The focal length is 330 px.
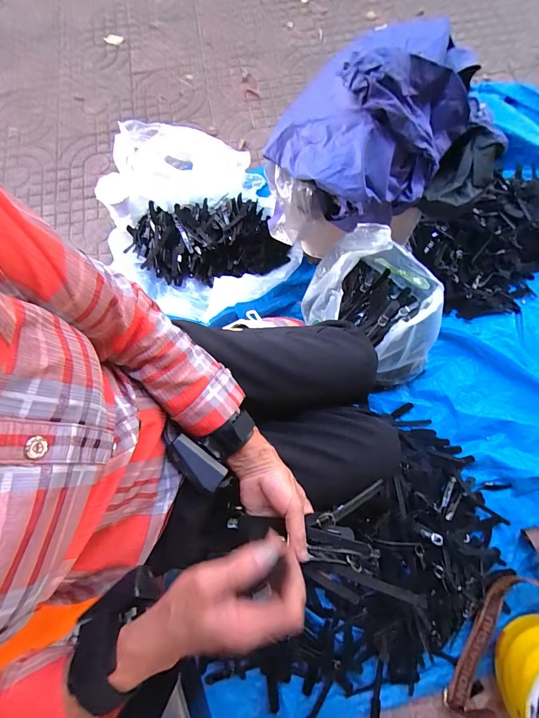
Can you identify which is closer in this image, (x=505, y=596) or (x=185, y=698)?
(x=185, y=698)

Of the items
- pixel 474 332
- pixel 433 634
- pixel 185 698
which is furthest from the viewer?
pixel 474 332

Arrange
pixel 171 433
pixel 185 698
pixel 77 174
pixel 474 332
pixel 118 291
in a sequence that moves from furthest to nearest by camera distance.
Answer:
pixel 77 174
pixel 474 332
pixel 185 698
pixel 171 433
pixel 118 291

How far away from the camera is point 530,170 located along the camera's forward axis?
1.001 meters

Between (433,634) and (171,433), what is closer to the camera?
(171,433)

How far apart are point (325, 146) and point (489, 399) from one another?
2.224 feet

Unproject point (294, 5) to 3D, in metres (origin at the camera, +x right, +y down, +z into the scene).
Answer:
(0.102, -1.412, 1.341)

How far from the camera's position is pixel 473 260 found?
0.864 meters

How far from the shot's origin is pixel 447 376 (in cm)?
81.9

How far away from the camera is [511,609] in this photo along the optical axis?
67.0 centimetres

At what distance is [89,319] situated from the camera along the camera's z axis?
27.2 cm

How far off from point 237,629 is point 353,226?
2.060 ft

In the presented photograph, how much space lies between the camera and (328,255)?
787 millimetres

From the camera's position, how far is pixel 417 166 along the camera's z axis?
585mm

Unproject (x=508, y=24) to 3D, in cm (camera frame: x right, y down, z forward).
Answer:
(86.1, -120.5, 120.5)

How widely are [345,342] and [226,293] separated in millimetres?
489

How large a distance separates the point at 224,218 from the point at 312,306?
33.6cm

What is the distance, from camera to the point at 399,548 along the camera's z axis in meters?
0.668

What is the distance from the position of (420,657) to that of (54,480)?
799mm

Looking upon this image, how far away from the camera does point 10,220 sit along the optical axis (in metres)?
0.202

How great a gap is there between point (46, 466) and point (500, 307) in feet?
3.325

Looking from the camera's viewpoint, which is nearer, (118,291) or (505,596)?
(118,291)

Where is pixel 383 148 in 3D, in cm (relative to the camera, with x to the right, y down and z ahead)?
(19.3, -35.4, 56.3)
